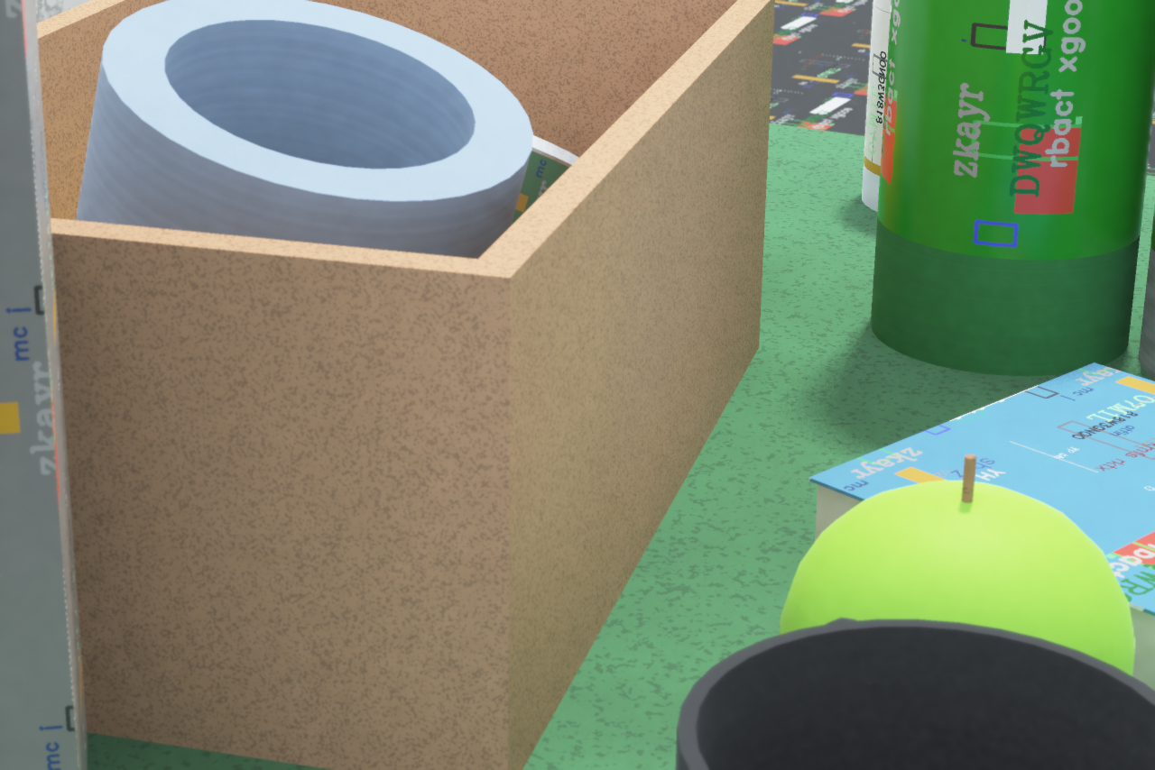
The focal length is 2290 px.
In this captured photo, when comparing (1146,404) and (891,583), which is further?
(1146,404)

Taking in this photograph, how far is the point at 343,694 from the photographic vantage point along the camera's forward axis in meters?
0.505

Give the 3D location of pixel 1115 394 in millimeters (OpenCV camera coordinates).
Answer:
(156, 3, 664)

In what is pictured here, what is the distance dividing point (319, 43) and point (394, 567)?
0.530 feet

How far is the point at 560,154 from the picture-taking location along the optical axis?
0.631 m

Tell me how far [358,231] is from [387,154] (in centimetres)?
8.5

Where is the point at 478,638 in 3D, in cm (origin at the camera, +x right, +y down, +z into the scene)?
(-2.1, 5.4, 49.1)

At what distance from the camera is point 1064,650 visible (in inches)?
15.82

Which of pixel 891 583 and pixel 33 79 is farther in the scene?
pixel 891 583

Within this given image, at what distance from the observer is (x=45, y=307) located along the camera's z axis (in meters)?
0.419

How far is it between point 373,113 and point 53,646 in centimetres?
20.5

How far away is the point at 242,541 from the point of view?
0.498m

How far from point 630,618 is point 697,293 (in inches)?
4.46

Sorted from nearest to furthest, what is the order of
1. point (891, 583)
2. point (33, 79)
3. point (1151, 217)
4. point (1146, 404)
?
1. point (33, 79)
2. point (891, 583)
3. point (1146, 404)
4. point (1151, 217)

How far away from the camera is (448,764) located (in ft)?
1.653

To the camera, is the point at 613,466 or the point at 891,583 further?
the point at 613,466

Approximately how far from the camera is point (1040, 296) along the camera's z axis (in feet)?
2.434

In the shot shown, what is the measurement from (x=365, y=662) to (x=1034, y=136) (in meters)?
0.324

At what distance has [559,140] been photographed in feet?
2.481

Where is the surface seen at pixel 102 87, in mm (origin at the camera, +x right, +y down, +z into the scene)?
(-111, -69, 534)

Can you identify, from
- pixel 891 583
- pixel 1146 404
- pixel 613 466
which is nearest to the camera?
pixel 891 583

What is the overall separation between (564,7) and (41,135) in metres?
0.309

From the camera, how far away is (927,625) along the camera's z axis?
410 mm
